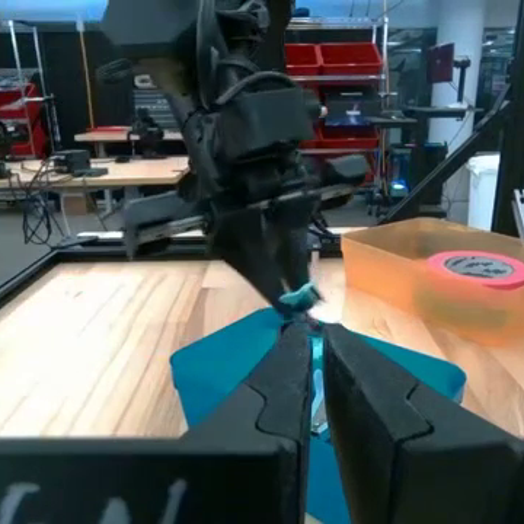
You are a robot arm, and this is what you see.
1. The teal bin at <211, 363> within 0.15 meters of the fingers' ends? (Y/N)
N
